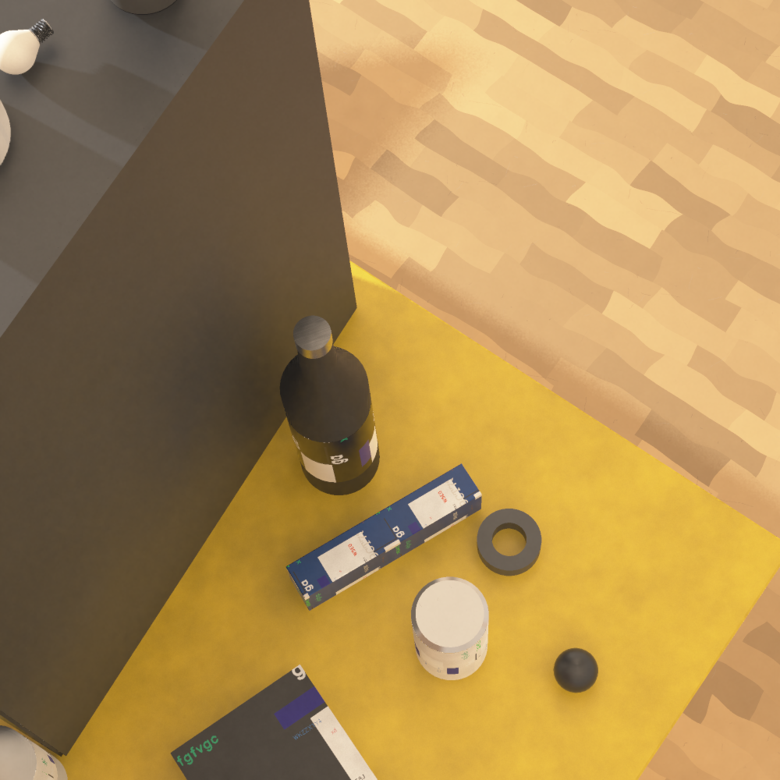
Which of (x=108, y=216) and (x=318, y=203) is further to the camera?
(x=318, y=203)

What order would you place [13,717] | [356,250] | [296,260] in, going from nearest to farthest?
1. [13,717]
2. [296,260]
3. [356,250]

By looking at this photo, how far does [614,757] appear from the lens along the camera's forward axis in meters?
1.470

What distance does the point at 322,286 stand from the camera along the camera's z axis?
1.505 meters

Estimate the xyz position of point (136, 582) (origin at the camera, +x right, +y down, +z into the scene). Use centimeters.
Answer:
(-21.9, 16.7, 143.5)

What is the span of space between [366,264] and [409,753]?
3.747 feet

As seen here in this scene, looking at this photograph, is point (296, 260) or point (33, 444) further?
point (296, 260)

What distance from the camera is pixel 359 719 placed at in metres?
1.493

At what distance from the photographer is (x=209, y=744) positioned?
4.803 feet

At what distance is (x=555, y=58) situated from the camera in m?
2.615

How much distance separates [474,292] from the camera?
2473mm

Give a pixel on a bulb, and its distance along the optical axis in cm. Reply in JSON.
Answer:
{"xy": [22, 47], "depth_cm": 102.6}

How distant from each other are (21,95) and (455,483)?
0.623 m

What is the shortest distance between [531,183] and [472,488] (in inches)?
43.51

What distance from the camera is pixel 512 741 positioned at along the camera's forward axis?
4.855ft

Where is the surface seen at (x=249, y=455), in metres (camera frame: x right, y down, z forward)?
(-0.132, 0.062, 1.554)

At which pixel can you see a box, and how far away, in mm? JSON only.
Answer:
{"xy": [384, 537], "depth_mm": 1505}

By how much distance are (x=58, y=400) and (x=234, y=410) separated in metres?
0.358

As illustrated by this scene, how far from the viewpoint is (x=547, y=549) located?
1.543 metres
